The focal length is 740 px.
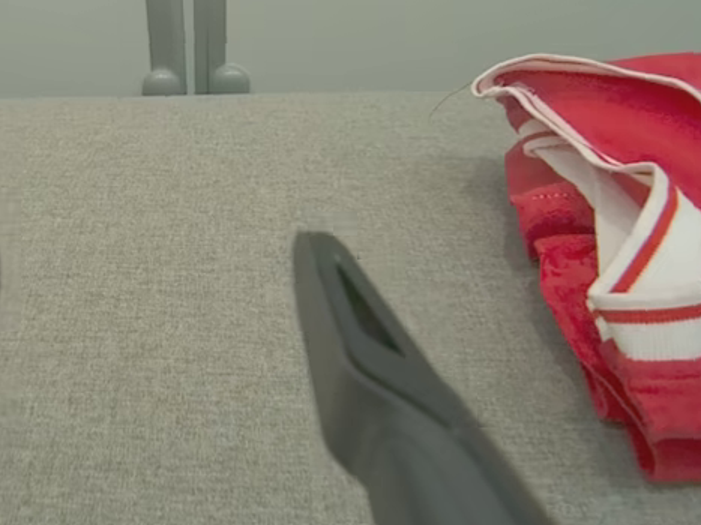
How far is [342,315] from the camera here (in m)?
0.096

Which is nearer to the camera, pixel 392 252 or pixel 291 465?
pixel 291 465

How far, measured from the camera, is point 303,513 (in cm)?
21.7

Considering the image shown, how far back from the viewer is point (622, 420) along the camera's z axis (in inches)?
10.06

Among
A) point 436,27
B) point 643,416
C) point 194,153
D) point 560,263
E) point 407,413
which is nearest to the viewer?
point 407,413

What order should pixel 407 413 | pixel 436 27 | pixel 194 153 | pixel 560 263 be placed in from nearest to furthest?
pixel 407 413 → pixel 560 263 → pixel 194 153 → pixel 436 27

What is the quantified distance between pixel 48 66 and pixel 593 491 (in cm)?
63.6

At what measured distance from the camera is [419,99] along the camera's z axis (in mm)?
441

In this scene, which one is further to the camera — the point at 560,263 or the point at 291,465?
the point at 560,263

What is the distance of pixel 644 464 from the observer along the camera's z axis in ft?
0.809

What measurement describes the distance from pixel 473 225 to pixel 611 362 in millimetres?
103

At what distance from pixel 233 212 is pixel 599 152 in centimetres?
13.5

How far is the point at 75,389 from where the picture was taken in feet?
0.767

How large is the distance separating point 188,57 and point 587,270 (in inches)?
21.32

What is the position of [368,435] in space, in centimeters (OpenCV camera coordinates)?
(0.2, 1.9, 8.9)

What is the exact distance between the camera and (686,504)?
0.243 meters

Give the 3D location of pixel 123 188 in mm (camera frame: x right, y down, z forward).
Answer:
(-100, -33, 327)

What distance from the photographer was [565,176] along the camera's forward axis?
300 mm

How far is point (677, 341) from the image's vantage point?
0.220 metres

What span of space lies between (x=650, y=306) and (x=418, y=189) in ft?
0.465

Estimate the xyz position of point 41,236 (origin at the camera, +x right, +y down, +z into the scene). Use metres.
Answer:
(-0.127, -0.010, 0.292)

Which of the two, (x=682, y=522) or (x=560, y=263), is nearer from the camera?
(x=682, y=522)

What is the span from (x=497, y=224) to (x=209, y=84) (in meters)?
0.476
